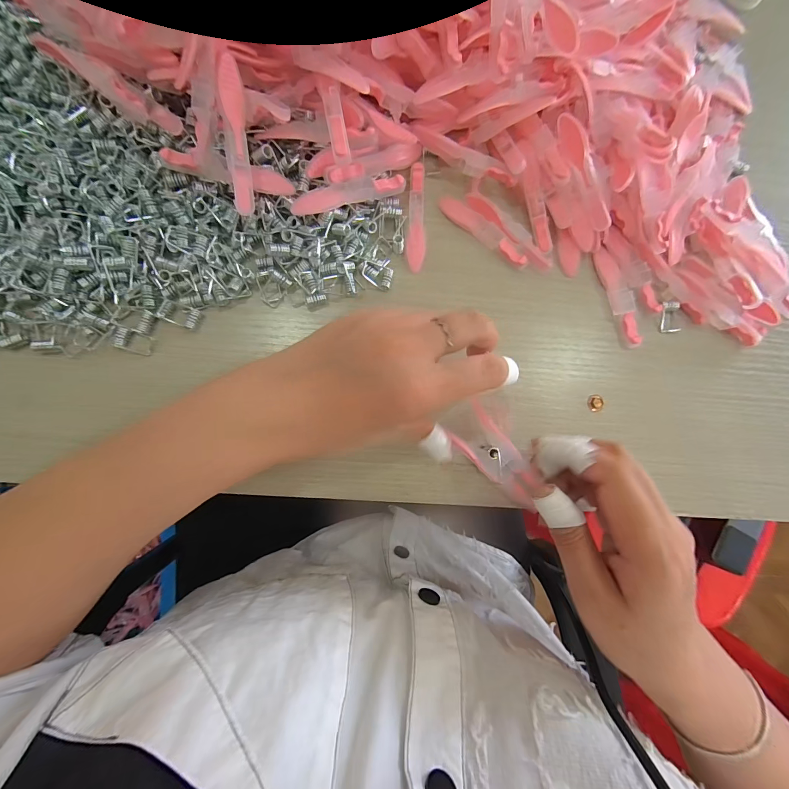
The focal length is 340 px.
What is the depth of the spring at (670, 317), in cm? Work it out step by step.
Edges: (669, 300), (669, 334)
Actual size ≈ 2.5 cm
Size in the image = 334 - 300 = 34 px
Distance = focal length × actual size / size in the image = 340 × 2.5 / 34 = 25.0 cm
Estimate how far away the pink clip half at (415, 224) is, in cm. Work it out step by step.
Edges: (415, 163), (415, 272)
Actual size ≈ 7.8 cm
Size in the image = 272 - 163 = 109 px
Distance = focal length × actual size / size in the image = 340 × 7.8 / 109 = 24.3 cm
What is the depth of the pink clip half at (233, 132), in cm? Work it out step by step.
Edges: (225, 50), (247, 215)
Actual size ≈ 9.7 cm
Size in the image = √((247 - 225)² + (215 - 50)²) = 166 px
Distance = focal length × actual size / size in the image = 340 × 9.7 / 166 = 19.9 cm
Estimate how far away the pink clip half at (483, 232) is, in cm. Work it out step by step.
Edges: (440, 200), (528, 263)
Actual size ≈ 7.8 cm
Size in the image = √((528 - 440)² + (263 - 200)²) = 108 px
Distance = focal length × actual size / size in the image = 340 × 7.8 / 108 = 24.6 cm
